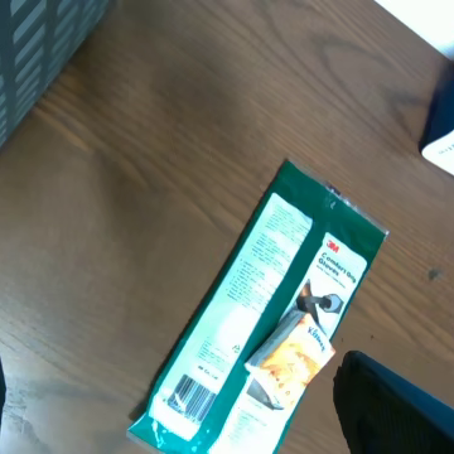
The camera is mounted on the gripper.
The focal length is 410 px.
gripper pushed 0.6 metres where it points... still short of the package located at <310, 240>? Nope
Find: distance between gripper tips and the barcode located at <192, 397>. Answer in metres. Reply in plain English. Around 0.290 metres, I'd say.
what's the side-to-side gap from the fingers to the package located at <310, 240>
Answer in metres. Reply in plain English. Probably 0.140 metres to the right.
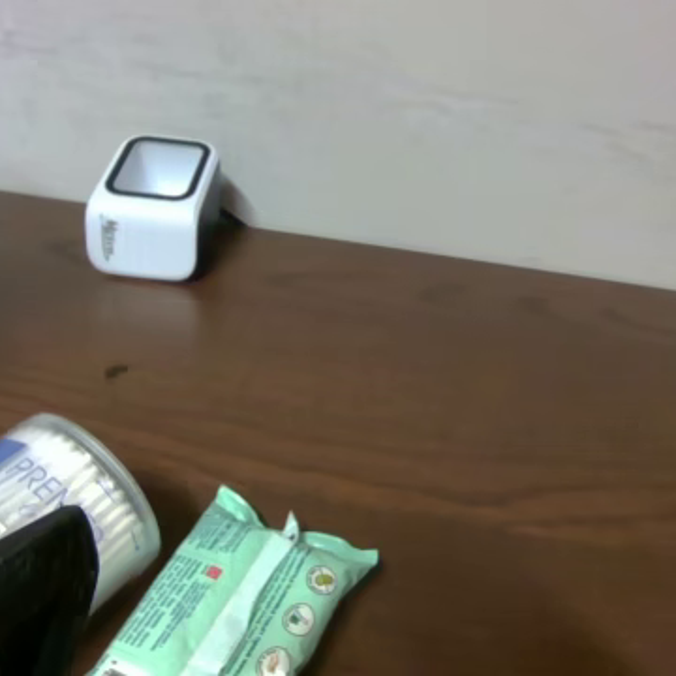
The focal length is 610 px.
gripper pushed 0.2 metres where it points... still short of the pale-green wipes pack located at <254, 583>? Nope
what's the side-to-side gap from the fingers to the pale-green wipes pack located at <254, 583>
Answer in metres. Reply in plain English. Probably 0.056 metres to the left.
